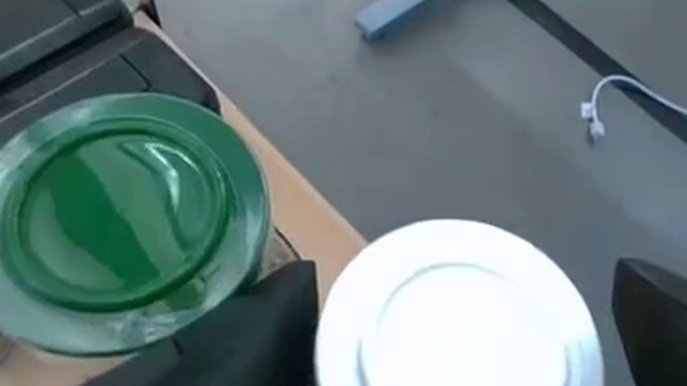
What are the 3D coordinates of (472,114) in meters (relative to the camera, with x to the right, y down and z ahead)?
(0.299, -0.182, 1.359)

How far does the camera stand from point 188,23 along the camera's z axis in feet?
4.682

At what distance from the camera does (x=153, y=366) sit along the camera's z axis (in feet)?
0.229

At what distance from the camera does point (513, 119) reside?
4.458 ft

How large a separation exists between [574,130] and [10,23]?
1367mm

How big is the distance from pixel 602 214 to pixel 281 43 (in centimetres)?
82.4

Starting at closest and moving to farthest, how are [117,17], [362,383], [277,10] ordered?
[362,383] → [117,17] → [277,10]

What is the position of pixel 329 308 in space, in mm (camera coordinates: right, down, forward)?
(-2, 16, 86)

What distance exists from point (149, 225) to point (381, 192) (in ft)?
3.837

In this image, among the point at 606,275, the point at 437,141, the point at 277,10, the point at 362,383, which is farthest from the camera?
the point at 277,10

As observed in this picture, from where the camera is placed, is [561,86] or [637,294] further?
[561,86]

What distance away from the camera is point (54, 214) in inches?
3.68

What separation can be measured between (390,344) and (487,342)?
0.013 metres

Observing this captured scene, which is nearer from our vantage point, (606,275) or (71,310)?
(71,310)

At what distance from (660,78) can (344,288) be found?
160.8 centimetres

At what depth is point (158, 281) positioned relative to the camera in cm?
8.9

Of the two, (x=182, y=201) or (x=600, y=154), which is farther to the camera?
(x=600, y=154)

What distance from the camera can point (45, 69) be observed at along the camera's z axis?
0.456 feet

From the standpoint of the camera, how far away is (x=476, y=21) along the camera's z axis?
4.883ft

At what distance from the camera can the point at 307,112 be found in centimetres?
133.7

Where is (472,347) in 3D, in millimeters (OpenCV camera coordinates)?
(18, 21, 80)

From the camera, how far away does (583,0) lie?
1.553 metres

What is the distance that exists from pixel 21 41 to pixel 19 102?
15 millimetres
